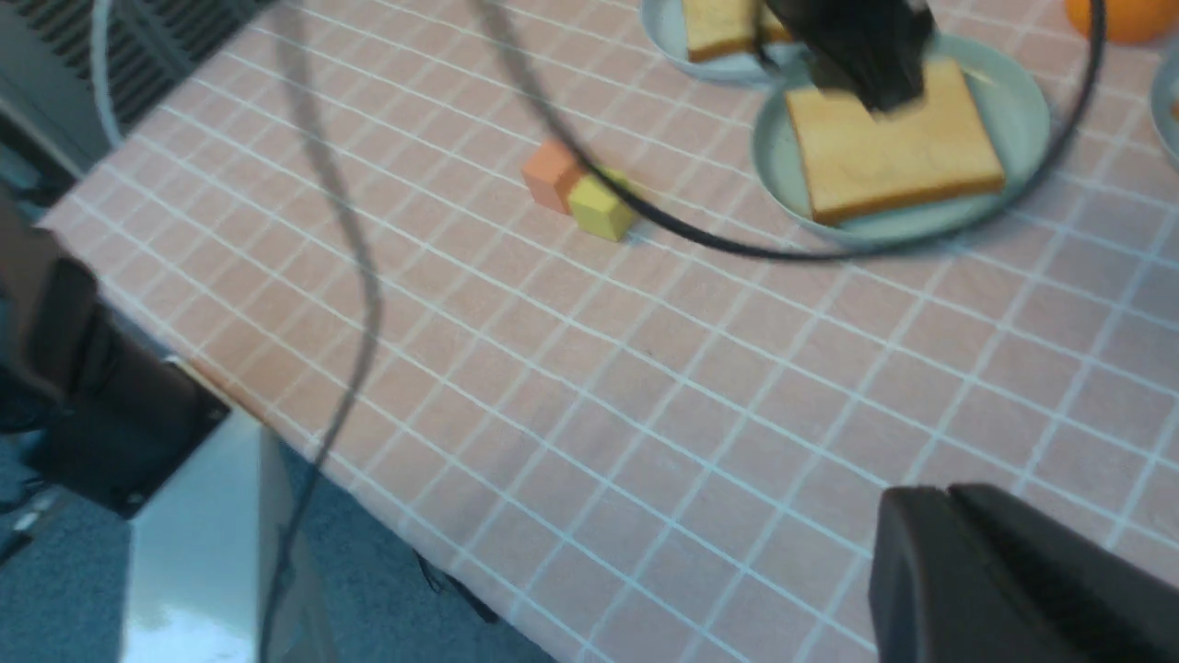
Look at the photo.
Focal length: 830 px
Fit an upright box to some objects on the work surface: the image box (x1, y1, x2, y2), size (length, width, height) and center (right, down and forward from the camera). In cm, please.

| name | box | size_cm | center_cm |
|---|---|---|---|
| orange block | [521, 140, 583, 215] | [3.7, 3.4, 3.4] | [-2.4, -11.0, 61.9] |

